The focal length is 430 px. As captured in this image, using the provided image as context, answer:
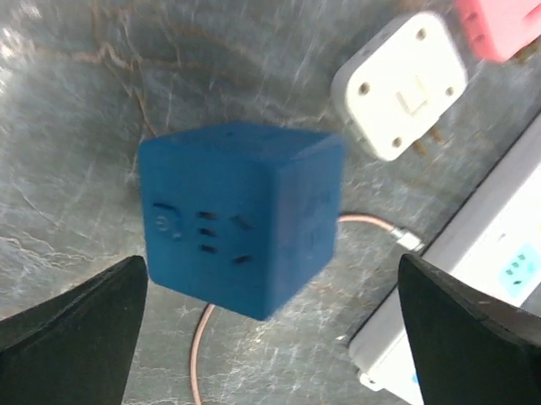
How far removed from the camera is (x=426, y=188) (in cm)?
26.5

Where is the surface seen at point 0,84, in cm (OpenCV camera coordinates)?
(-10.3, -4.5, 16.8)

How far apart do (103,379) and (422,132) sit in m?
0.193

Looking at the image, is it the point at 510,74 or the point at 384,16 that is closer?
the point at 384,16

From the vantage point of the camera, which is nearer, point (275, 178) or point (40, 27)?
point (275, 178)

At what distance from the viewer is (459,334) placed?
99mm

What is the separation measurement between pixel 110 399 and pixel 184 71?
13.4cm

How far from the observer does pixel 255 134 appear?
0.174 meters

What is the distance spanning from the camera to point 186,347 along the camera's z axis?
237mm

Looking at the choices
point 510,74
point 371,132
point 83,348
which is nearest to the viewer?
point 83,348

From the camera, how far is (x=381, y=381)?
0.865 ft

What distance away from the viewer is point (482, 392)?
0.088 m

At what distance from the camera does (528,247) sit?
0.899 ft

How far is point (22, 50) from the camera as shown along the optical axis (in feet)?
0.548

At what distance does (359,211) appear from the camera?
0.252 meters

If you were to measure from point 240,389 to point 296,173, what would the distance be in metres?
0.176

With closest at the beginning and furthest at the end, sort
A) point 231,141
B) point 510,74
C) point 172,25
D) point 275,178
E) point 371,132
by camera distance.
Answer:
point 275,178
point 231,141
point 172,25
point 371,132
point 510,74

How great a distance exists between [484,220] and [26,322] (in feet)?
0.818

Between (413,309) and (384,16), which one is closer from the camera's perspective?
(413,309)

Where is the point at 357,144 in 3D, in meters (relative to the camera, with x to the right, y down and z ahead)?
(0.048, -0.031, 0.237)

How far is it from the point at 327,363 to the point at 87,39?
0.754ft

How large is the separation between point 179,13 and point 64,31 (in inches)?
1.79

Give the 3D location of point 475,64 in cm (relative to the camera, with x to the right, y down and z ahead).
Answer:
(11.8, -8.0, 24.9)
